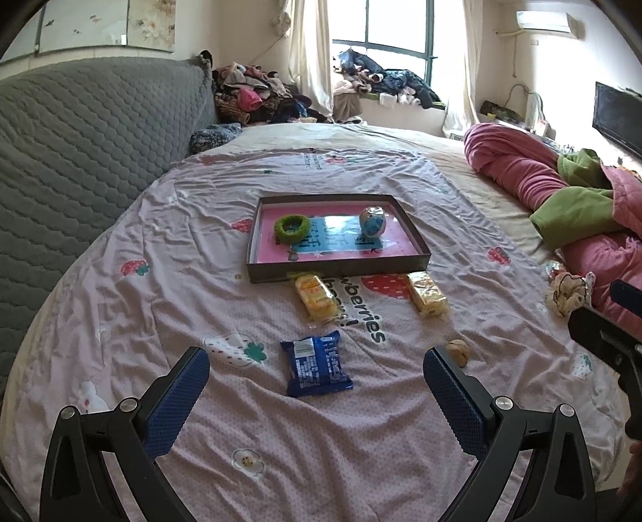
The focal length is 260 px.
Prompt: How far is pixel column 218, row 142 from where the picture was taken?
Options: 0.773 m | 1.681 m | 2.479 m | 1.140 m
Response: 1.140 m

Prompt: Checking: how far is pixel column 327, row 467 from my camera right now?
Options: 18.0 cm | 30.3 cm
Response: 18.0 cm

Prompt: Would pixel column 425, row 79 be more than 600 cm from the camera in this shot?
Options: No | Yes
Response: No

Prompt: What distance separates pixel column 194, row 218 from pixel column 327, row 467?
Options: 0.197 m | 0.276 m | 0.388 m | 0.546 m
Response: 0.546 m

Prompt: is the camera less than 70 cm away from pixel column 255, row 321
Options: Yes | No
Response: Yes

